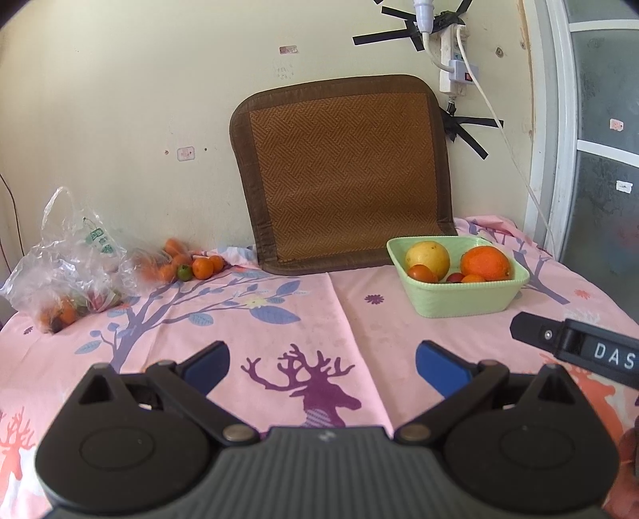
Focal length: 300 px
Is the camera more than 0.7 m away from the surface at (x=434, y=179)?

no

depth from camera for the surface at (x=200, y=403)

0.070 m

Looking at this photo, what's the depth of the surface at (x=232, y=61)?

0.405 m

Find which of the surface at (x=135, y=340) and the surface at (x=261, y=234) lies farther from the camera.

the surface at (x=261, y=234)

